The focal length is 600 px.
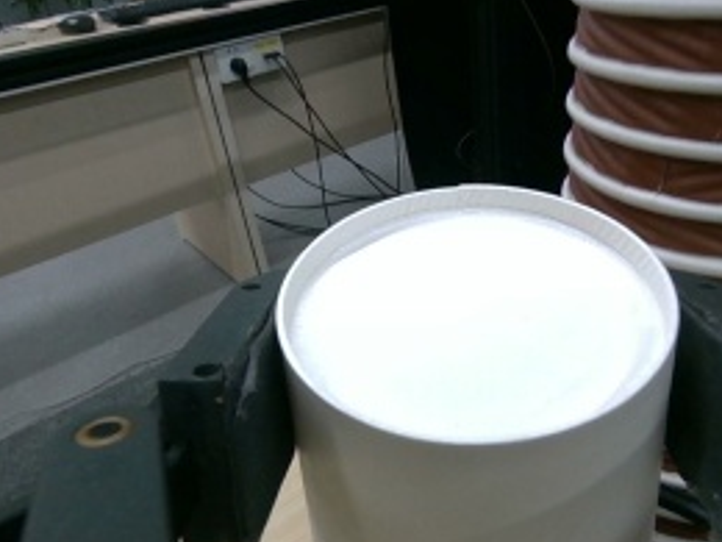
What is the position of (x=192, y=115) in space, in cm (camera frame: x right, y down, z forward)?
(-38.7, -36.3, 145.0)

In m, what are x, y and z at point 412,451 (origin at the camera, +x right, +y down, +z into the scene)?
(0.006, 0.021, 0.068)

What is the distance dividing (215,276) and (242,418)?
6.105 ft

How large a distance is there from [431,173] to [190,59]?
605 millimetres

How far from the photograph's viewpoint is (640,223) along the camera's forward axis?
0.14m

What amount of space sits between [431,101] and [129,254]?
123.3 centimetres

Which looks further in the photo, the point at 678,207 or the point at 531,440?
the point at 678,207

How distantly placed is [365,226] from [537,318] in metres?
0.03

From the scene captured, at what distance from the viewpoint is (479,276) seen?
0.09m

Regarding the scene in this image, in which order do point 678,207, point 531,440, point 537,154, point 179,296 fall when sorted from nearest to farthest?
1. point 531,440
2. point 678,207
3. point 537,154
4. point 179,296

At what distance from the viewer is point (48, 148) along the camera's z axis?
132.1 cm

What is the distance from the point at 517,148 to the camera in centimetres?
122.2

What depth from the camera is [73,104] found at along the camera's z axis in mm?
1312

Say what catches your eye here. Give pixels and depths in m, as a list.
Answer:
- top white paper cup (476, 393): 0.075 m

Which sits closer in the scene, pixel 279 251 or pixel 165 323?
pixel 165 323

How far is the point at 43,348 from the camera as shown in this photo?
5.595 ft

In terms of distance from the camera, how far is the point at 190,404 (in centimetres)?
7.2

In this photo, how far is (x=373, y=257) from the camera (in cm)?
9.9
